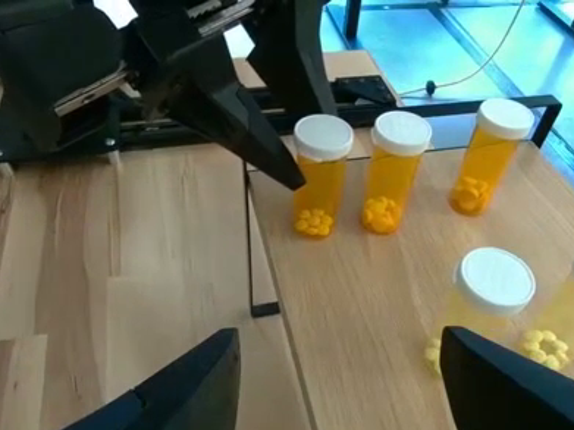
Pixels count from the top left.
**Question:** How far does the arm still need to advance before the fingertips are even with the shelf board seen at column 331, row 301? Use mm. Format: JSON
**Answer:** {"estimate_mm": 113}

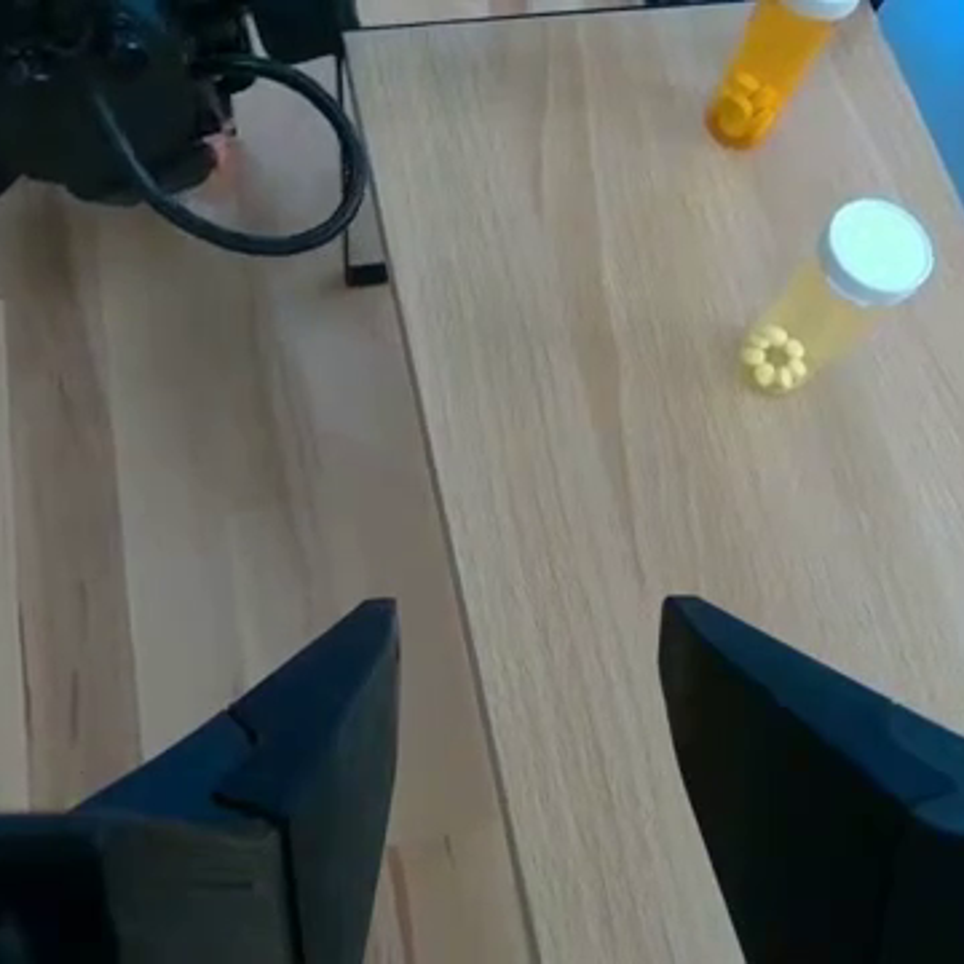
**Question:** How far does the arm still need to advance before the fingertips are even with the yellow bottle seen at column 834, row 290? Use mm. Format: JSON
**Answer:** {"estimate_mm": 120}

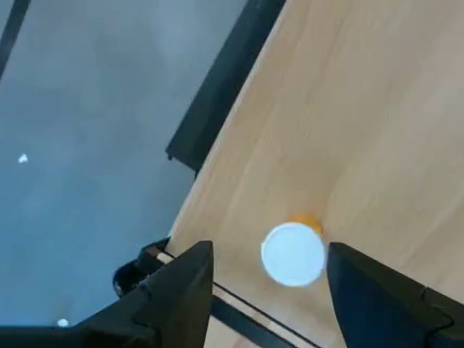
**Question:** How far does the arm still need to advance before the fingertips are even with the orange medicine bottle seen at column 293, row 255? Use mm. Format: JSON
**Answer:** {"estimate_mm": 50}

